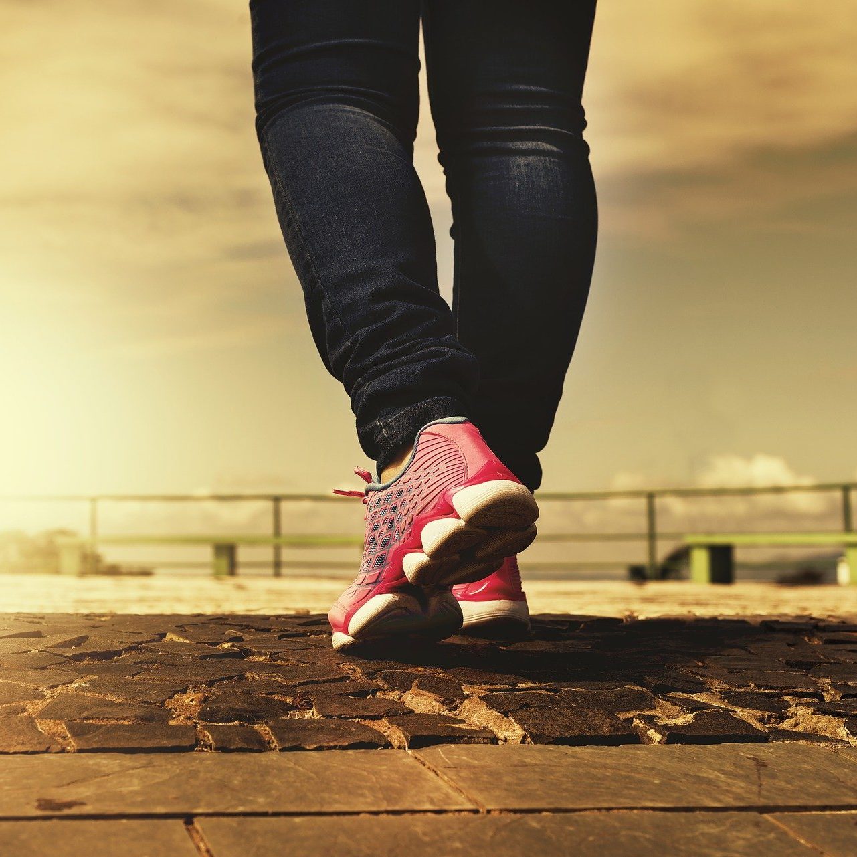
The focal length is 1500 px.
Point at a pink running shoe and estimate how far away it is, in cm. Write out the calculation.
Position in the image: (432, 536)
Endpoints: (346, 648), (490, 451)
Size in the image = √((490 - 346)² + (648 - 451)²) = 244 px
Physical size ≈ 22.0 cm
Distance = focal length × physical size / size in the image = 1500 × 22.0 / 244 = 135.2 cm
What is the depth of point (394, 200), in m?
1.43
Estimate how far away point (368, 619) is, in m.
1.39
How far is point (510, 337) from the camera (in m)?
1.59
